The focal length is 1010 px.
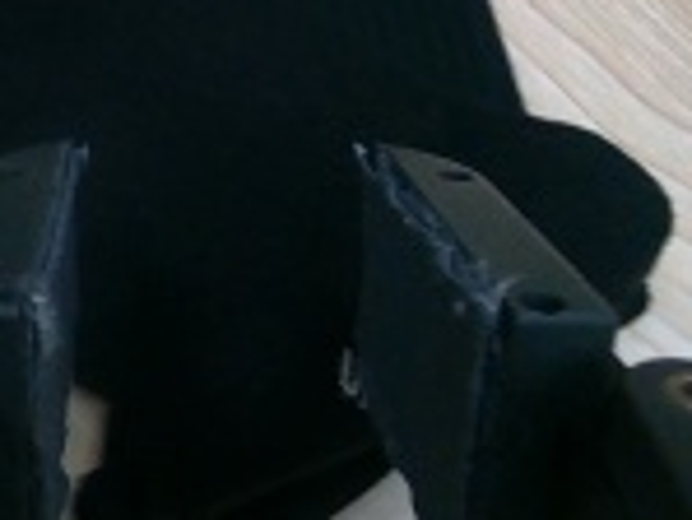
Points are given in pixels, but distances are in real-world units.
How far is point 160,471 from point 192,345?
18 millimetres

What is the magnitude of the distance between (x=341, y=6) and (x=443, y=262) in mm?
98

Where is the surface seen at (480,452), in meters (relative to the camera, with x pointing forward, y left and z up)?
(0.079, -0.009, -0.014)

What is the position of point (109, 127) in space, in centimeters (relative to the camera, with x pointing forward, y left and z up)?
(15.2, 3.6, 2.0)

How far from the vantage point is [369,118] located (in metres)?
0.17

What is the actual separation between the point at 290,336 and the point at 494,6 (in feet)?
0.26

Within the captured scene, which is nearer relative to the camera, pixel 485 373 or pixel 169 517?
pixel 485 373

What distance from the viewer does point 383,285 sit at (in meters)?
0.10

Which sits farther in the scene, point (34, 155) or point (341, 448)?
point (341, 448)

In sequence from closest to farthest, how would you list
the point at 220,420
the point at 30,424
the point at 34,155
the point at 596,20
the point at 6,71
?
the point at 30,424 → the point at 34,155 → the point at 220,420 → the point at 6,71 → the point at 596,20

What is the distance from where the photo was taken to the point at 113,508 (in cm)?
13.5

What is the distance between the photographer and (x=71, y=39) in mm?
157

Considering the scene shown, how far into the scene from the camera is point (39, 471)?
7.3 centimetres

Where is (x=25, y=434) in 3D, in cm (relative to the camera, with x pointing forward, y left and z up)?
(7.2, 2.3, -1.3)

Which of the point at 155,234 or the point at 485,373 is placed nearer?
the point at 485,373

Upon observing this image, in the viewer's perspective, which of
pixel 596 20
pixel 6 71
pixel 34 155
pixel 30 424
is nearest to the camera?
pixel 30 424

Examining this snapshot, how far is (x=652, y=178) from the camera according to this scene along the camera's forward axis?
0.570ft

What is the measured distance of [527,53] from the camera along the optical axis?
0.599 feet

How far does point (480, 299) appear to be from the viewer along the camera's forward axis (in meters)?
0.08

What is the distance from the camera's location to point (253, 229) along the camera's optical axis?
0.15 meters

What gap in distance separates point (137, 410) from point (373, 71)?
0.07 metres

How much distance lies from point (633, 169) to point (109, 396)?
3.63 inches

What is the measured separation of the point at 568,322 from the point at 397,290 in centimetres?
2.2
